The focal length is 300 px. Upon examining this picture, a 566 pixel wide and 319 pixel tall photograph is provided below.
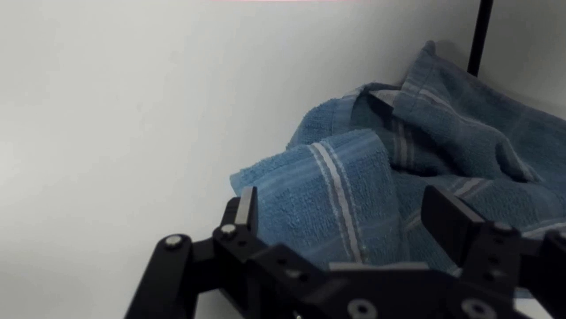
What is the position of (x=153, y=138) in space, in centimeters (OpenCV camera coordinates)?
(-11.7, -1.9, 28.3)

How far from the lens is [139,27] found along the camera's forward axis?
0.274 metres

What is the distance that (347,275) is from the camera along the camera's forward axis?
0.084m

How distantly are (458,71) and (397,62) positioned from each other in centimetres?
4.7

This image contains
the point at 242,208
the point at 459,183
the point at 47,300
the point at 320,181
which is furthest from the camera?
the point at 47,300

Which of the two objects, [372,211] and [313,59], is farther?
[313,59]

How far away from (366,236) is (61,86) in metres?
0.302

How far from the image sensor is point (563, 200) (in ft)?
0.659

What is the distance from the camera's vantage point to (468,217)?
12.2cm

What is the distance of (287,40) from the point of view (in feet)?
0.862

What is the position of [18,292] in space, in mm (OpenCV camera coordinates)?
(-267, 137, 312)

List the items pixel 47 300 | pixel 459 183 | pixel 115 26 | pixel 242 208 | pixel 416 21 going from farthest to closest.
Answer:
pixel 47 300 > pixel 115 26 > pixel 416 21 > pixel 459 183 > pixel 242 208

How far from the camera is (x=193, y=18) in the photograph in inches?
10.59

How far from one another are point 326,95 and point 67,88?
0.242 metres

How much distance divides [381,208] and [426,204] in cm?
2.7

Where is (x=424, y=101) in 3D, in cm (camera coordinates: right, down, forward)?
(10.3, -4.0, 21.3)

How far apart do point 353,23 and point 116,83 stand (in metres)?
0.220

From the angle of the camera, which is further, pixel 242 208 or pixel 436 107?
pixel 436 107

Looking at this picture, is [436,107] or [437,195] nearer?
[437,195]

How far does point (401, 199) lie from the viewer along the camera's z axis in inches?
8.06

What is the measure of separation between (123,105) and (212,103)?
85mm

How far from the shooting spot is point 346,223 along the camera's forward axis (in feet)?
0.586

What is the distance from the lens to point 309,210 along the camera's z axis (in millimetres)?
174
